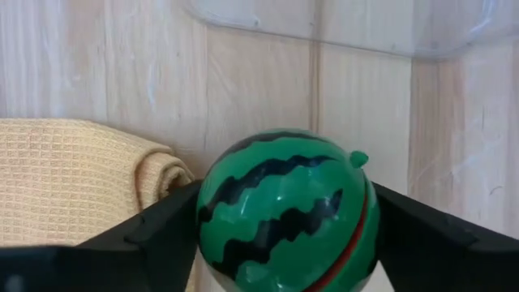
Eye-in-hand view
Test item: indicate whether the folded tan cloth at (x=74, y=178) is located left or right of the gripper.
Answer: For the folded tan cloth at (x=74, y=178), it's left.
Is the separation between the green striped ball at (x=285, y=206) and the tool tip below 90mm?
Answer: Yep.
